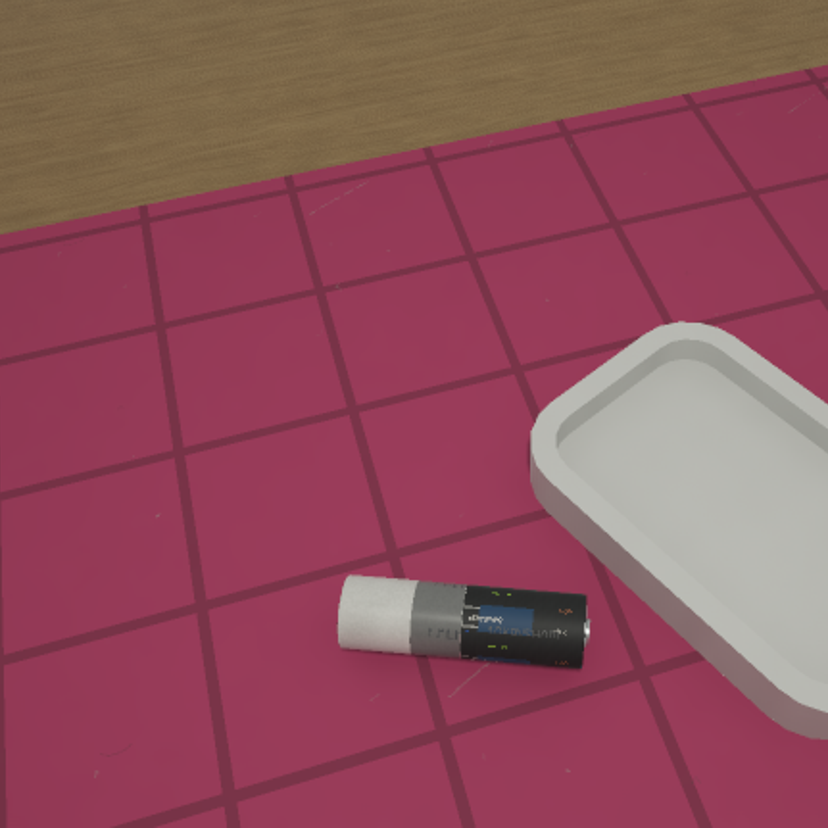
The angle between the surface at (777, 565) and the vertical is 90°.
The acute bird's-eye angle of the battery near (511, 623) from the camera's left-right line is 8°.
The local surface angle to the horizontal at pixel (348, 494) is 0°.
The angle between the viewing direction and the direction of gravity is 38°.
